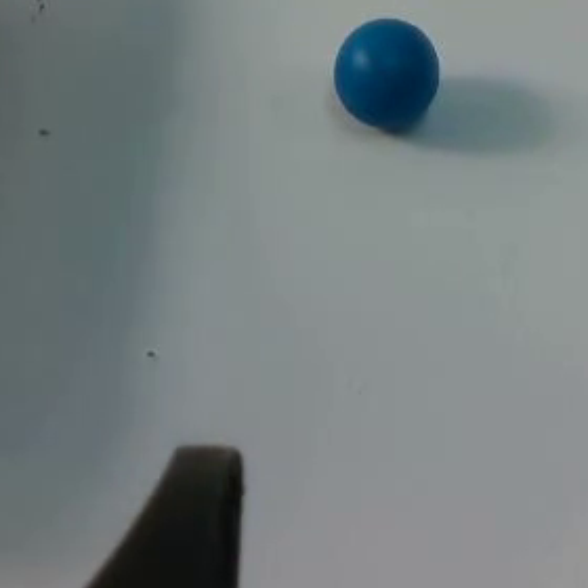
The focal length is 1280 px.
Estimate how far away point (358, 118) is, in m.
0.53
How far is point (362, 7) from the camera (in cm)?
57.5
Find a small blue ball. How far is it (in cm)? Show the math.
Pixel: (383, 72)
Edges: (367, 125), (406, 21)
Span in the image = √((406 − 367)² + (125 − 21)²) = 111 px
Real span ≈ 4.4 cm
Distance = focal length × real span ÷ span in the image = 1280 × 4.4 ÷ 111 = 50.7 cm
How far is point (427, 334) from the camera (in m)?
0.46
